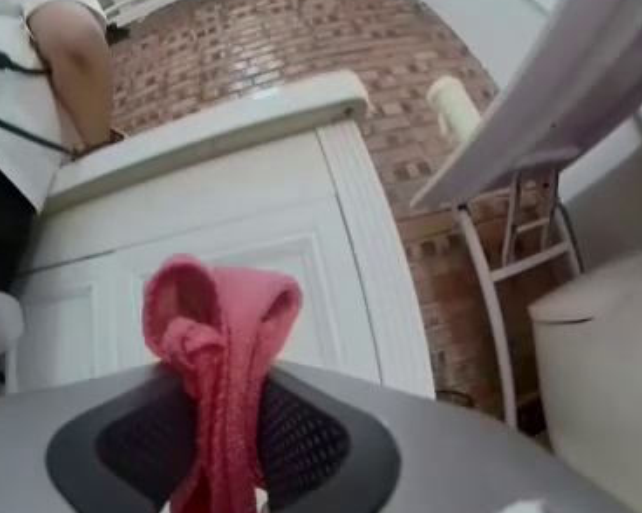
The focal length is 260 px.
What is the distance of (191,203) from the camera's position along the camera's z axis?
293 mm

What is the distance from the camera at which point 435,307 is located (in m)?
0.780

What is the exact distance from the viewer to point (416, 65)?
0.986 metres

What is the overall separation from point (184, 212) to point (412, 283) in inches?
10.81

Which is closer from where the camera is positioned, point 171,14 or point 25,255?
point 25,255

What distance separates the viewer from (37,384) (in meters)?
0.226

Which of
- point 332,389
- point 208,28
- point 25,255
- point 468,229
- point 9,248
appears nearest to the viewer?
point 332,389

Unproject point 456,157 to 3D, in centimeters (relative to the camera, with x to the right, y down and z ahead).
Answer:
(26.9, -17.9, 49.6)

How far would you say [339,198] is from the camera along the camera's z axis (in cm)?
29.9

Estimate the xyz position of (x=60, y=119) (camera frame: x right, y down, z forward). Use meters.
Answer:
(-0.388, -0.211, 0.237)

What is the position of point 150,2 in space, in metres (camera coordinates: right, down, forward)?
(-1.027, -1.776, 1.058)

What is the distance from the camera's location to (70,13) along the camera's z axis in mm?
170

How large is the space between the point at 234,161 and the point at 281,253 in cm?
13.6

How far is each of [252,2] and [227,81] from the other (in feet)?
2.285

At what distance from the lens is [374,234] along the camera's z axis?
11.52 inches

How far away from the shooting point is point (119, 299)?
264mm

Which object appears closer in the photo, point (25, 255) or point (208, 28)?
point (25, 255)

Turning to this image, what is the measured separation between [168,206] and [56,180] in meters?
0.202

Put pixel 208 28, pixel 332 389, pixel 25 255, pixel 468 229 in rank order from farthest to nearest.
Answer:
1. pixel 208 28
2. pixel 468 229
3. pixel 25 255
4. pixel 332 389

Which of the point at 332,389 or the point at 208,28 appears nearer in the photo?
the point at 332,389

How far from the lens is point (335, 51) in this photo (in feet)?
3.207

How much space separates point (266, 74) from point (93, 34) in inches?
32.84

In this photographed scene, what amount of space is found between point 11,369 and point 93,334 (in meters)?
0.210
